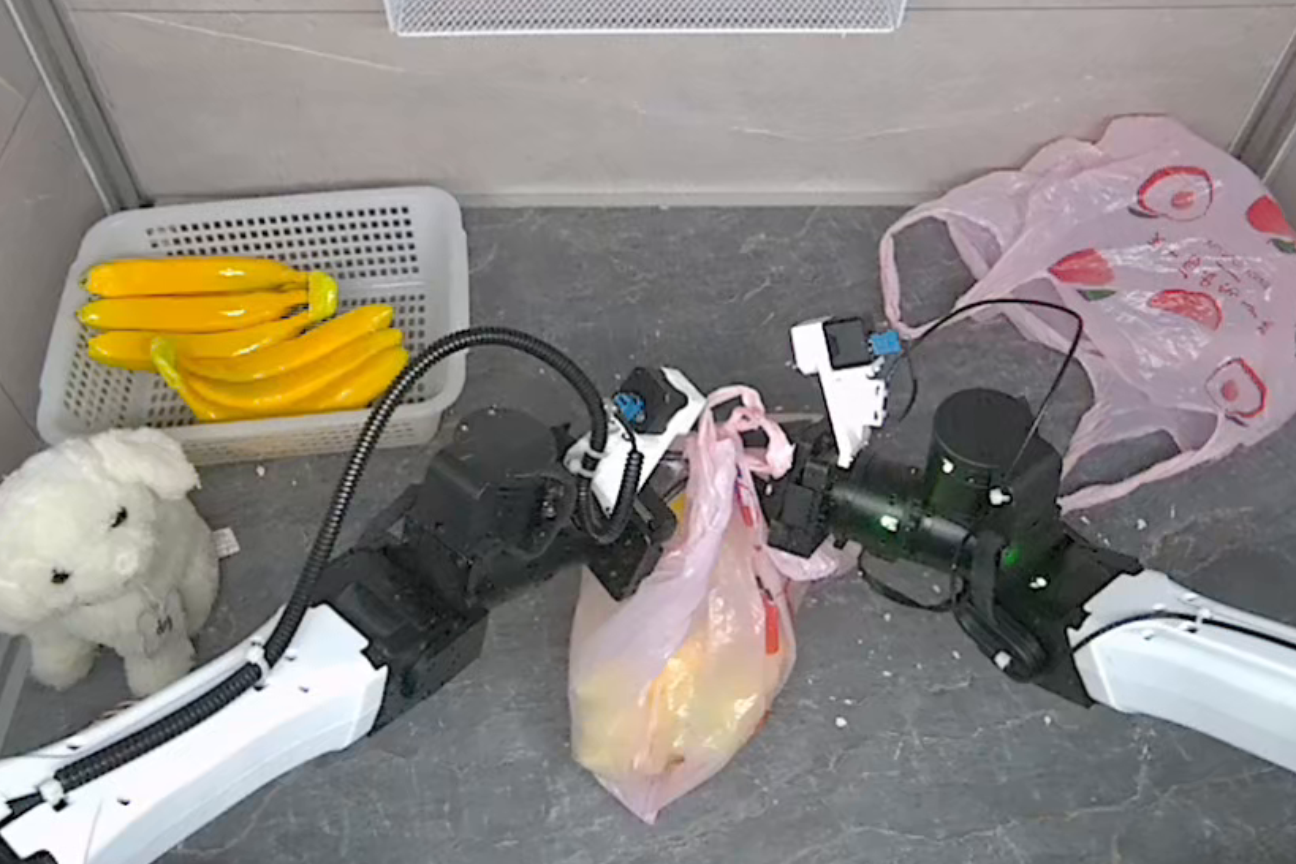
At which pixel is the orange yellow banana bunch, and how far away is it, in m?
(234, 341), 1.069 m
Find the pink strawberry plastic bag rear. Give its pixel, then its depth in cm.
(1184, 299), 104.1 cm
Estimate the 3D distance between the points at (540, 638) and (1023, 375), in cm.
53.0
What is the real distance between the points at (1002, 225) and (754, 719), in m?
0.58
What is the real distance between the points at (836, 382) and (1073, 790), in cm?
39.3
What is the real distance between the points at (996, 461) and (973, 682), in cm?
36.0
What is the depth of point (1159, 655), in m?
0.57
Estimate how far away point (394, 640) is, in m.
0.58
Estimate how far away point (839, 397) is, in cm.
71.4
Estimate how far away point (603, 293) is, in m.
1.15
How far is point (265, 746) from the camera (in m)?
0.51
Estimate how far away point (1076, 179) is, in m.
1.10
